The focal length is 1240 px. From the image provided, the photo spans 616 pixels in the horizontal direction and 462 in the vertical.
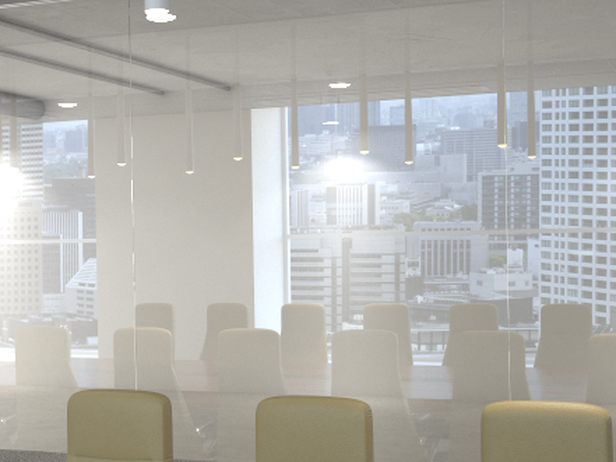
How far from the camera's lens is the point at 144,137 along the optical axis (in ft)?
21.8

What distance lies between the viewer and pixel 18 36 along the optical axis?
6905 millimetres

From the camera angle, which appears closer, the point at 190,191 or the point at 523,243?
the point at 523,243

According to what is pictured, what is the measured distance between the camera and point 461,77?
6.11 meters

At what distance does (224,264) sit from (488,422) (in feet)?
8.04

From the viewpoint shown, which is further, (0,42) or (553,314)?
(0,42)

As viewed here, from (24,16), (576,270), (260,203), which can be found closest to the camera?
(576,270)

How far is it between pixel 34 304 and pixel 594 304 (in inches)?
119

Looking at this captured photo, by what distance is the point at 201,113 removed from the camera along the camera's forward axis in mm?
6545

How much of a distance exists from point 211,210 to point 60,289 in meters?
1.01

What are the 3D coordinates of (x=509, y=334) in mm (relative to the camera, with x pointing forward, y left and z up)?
(6025, -957, -496)

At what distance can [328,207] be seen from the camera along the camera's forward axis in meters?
6.32

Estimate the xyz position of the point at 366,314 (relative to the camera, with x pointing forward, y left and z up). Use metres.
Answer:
(6.25, -0.29, -0.42)

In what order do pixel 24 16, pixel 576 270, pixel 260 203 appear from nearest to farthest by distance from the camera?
pixel 576 270
pixel 260 203
pixel 24 16

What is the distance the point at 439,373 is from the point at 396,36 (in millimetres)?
1674

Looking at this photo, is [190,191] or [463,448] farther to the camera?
[190,191]

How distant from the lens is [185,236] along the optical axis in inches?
259

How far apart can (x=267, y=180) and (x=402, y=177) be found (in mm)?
715

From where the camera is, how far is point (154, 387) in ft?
21.7

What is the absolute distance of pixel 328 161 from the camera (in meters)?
6.32

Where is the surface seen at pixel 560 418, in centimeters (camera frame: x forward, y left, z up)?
(426, -85, -63)

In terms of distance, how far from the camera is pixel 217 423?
21.3 feet

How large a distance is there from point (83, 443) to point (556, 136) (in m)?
2.69
